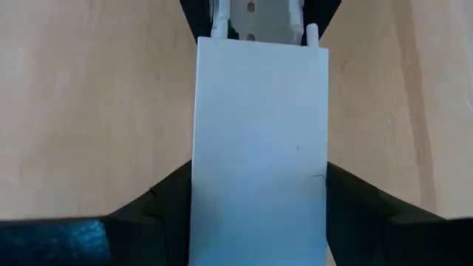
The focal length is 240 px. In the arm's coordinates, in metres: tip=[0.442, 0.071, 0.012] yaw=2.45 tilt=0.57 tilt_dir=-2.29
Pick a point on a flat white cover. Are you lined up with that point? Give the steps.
Flat white cover: pixel (260, 133)
Spot straight below the gripper: (258, 175)
Error right in the picture ≈ -0.002 m
Error up in the picture ≈ 0.014 m
Picture right, in the arm's axes = (cos(yaw), sin(yaw)) = (cos(2.45), sin(2.45)) = (-0.770, 0.638)
Picture up, in the arm's axes = (-sin(yaw), cos(yaw)) = (-0.638, -0.770)
Move = error right × picture right + error up × picture up = -0.002 × (-0.770, 0.638) + 0.014 × (-0.638, -0.770) = (-0.007, -0.012) m
New position = tip + move = (0.442, 0.071) + (-0.007, -0.012) = (0.435, 0.059) m
Length of the move = √((-0.007)² + (-0.012)²) = 0.014 m
Lined up (within 0.02 m)? 0.014 < 0.02, so yes
